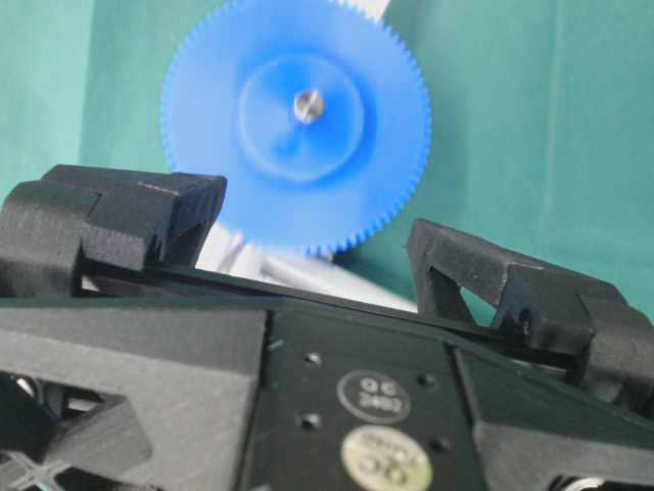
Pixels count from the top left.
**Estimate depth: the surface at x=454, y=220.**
Maybe 346 mm.

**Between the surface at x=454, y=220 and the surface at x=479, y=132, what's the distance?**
Roughly 48 mm in a straight line.

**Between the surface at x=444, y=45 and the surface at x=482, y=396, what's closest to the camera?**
That would be the surface at x=482, y=396.

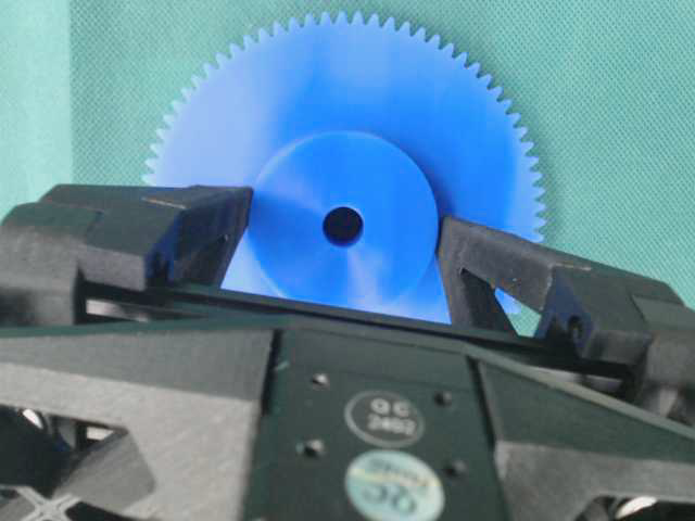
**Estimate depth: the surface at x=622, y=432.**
Maybe 94 mm.

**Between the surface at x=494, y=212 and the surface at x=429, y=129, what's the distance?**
Roughly 30 mm in a straight line.

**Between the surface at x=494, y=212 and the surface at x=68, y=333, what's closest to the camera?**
That would be the surface at x=68, y=333.

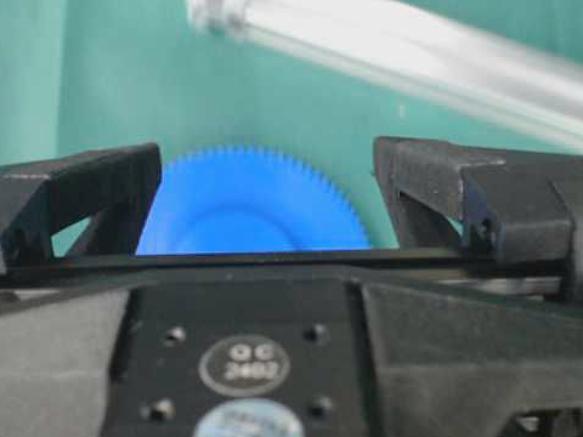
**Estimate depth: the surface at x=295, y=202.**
Maybe 351 mm.

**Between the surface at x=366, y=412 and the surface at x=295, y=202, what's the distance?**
Roughly 271 mm in a straight line.

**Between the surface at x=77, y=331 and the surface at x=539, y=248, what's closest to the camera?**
That would be the surface at x=77, y=331.

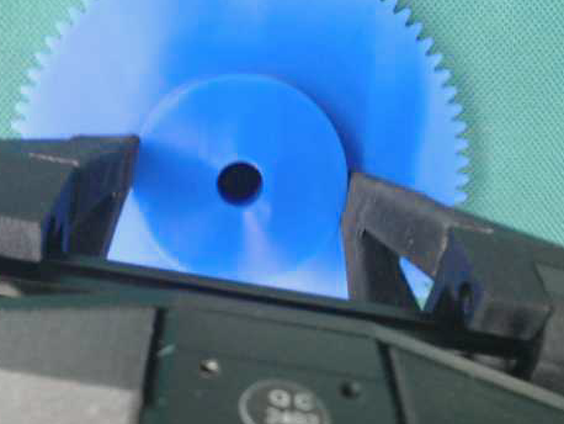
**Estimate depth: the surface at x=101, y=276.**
Maybe 127 mm.

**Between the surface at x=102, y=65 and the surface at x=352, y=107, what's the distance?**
Roughly 61 mm in a straight line.

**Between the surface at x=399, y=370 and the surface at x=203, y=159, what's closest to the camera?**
That would be the surface at x=399, y=370.

